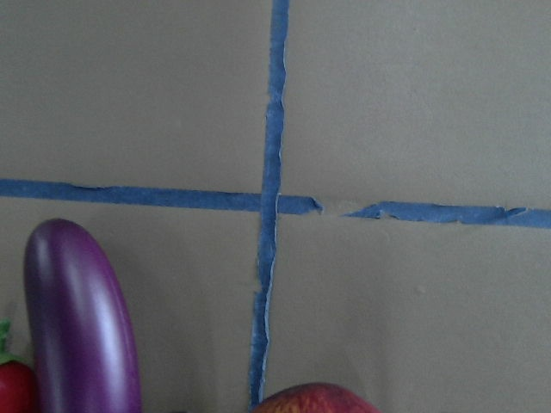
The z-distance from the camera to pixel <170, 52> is 23.1 cm.
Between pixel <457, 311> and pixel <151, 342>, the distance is 16.0 cm.
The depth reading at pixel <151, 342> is 20.7 cm.
